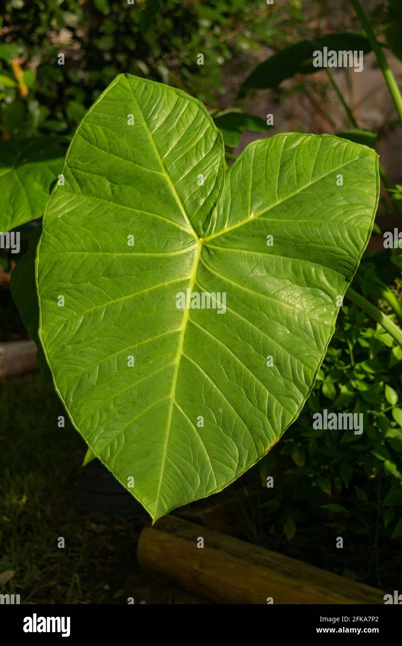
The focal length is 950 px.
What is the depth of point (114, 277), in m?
1.367
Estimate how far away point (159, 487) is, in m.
1.269
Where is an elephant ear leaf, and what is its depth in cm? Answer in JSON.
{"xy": [191, 285], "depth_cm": 138.3}
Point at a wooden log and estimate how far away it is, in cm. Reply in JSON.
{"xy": [240, 569], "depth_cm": 171.5}
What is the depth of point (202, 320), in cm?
136.7
